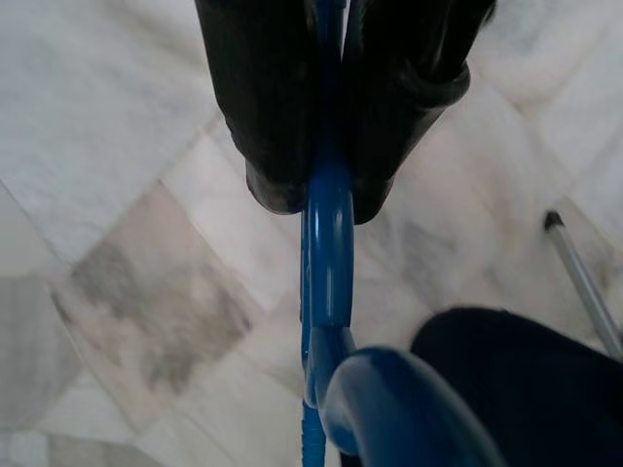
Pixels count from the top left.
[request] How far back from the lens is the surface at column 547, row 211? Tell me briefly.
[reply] It's roughly 28.4 inches from the lens.
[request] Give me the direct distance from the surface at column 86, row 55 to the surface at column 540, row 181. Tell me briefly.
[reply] Best guess: 31.2 inches.
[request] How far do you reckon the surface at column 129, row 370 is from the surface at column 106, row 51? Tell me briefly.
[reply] 22.1 inches or so.
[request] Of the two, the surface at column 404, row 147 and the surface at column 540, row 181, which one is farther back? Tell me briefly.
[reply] The surface at column 540, row 181, I'd say.
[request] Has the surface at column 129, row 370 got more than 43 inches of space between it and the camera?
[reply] No.
